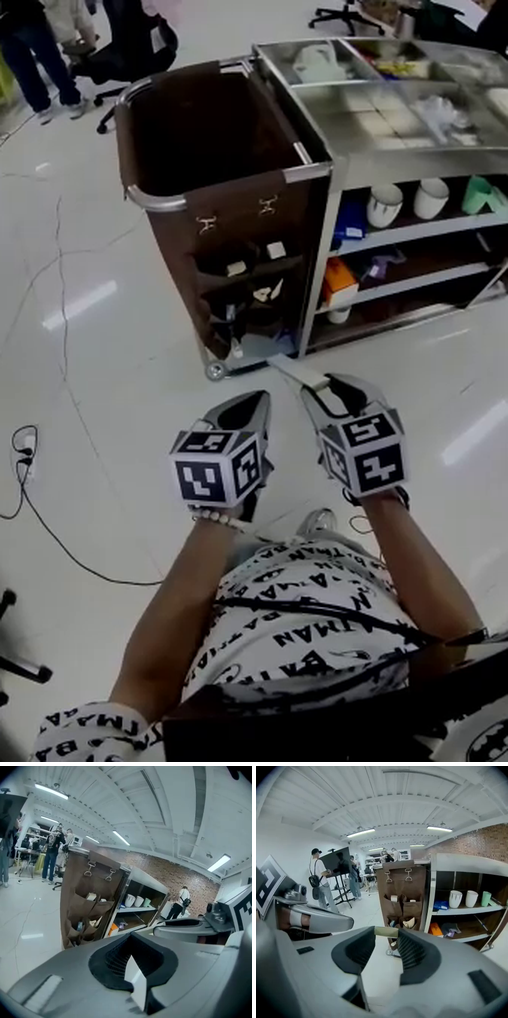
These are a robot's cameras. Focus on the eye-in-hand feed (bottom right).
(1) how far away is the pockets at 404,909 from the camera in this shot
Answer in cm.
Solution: Close to 40.2 cm.
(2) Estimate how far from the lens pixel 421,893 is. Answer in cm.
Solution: Its depth is about 36.4 cm.
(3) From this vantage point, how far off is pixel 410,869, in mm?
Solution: Its depth is about 317 mm.
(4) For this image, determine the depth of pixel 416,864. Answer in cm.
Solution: Close to 30.4 cm.
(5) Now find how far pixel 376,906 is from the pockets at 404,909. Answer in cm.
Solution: I'd say 174.8 cm.
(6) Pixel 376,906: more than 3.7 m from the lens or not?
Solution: No
